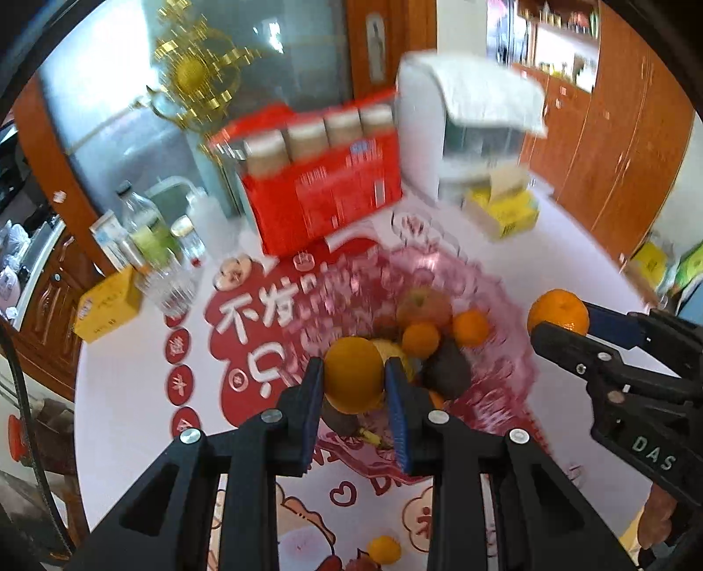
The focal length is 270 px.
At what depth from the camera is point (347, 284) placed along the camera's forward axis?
33.8 centimetres

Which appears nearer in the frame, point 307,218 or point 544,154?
point 307,218

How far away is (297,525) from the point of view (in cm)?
21.4

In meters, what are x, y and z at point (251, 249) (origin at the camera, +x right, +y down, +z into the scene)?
(-0.179, -0.089, 0.462)

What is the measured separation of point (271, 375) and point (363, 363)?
0.242 m

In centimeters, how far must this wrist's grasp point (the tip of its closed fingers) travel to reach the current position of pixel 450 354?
17.3

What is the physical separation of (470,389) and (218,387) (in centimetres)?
31.6

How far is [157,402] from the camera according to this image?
0.983ft

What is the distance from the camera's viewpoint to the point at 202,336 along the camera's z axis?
0.362m

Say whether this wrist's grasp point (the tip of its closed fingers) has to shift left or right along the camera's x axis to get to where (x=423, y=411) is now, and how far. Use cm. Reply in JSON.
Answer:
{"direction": "right", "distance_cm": 2.5}

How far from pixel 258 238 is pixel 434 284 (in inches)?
12.90

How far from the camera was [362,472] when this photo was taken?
7.61 inches

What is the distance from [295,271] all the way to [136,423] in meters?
0.359

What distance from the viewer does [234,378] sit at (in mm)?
322

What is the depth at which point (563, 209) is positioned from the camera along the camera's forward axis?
1.424 m

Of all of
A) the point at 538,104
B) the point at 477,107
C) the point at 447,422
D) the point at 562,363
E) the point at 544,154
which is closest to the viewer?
the point at 447,422

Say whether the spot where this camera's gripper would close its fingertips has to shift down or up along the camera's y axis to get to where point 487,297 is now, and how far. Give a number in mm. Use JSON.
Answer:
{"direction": "up", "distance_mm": 35}

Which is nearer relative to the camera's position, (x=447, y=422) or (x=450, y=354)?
(x=447, y=422)

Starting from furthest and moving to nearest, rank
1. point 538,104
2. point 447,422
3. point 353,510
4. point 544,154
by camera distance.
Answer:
point 544,154 → point 538,104 → point 353,510 → point 447,422

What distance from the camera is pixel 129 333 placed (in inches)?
14.61

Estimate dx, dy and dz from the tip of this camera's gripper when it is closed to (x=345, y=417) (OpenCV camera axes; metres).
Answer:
(-0.004, 0.074, 0.100)

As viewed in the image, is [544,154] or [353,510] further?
[544,154]

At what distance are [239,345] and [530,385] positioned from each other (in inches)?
14.28

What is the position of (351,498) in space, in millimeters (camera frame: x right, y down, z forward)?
(2, 215, 232)

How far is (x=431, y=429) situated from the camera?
7.3 centimetres

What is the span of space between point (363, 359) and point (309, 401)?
0.037 metres

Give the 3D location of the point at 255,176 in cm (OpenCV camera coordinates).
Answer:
(-12.9, -16.5, 32.5)
